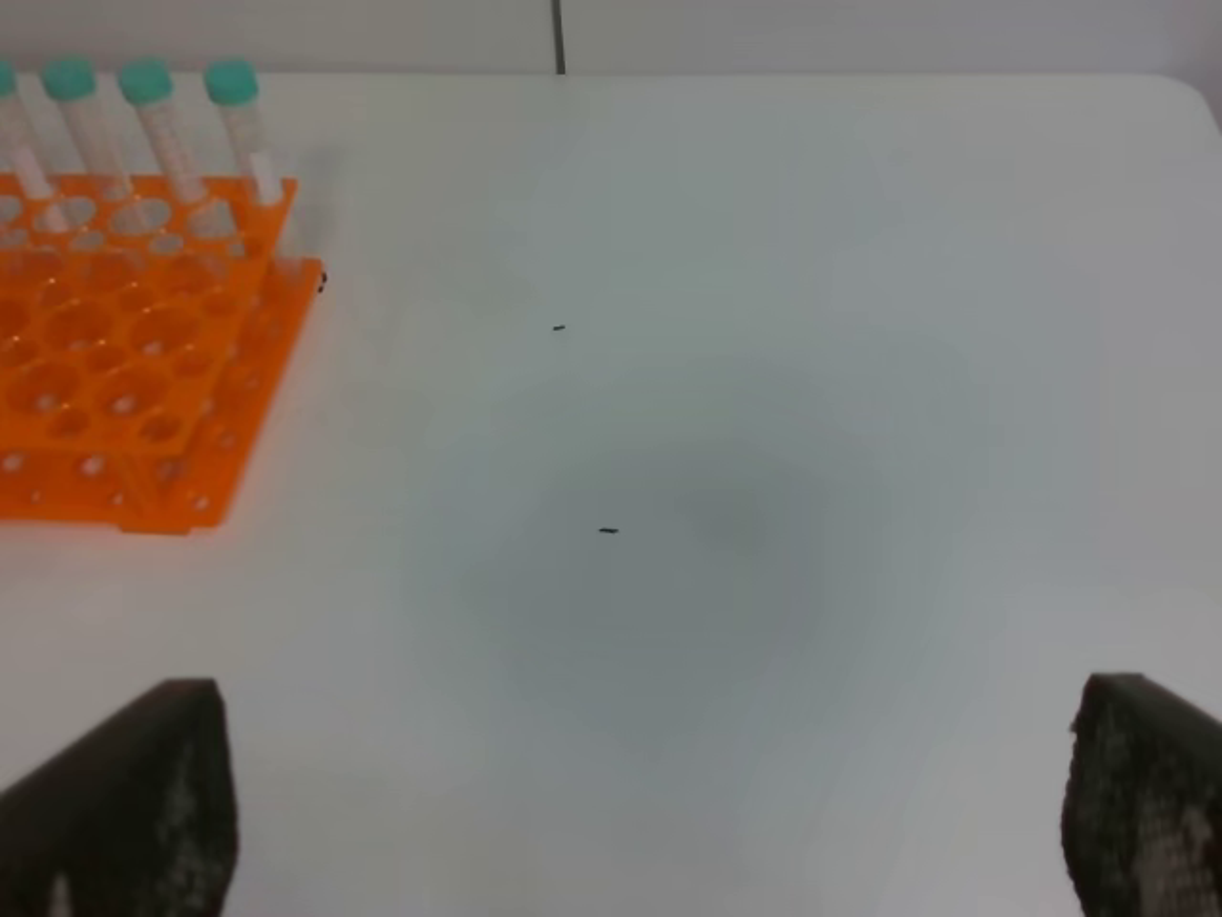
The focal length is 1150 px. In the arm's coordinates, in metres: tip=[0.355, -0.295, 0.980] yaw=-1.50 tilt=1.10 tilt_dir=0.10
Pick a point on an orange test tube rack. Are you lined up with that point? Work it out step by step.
Orange test tube rack: at (146, 342)
Where the gripper would land if it went straight down: below the image
Offset right in the image ≈ -0.206 m
Offset up in the image ≈ 0.299 m
Image right, in the arm's axes = (cos(yaw), sin(yaw)) = (cos(-1.50), sin(-1.50)) = (0.071, -0.997)
Image up, in the arm's axes = (-sin(yaw), cos(yaw)) = (0.997, 0.071)
Move = offset right × image right + offset up × image up = -0.206 × (0.071, -0.997) + 0.299 × (0.997, 0.071) = (0.283, 0.227) m
Goal = tip + move = (0.355, -0.295) + (0.283, 0.227) = (0.638, -0.068) m
Distance to move = √(0.283² + 0.227²) = 0.363 m
Lined up (within 0.02 m)? 0.363 ≥ 0.02, so no
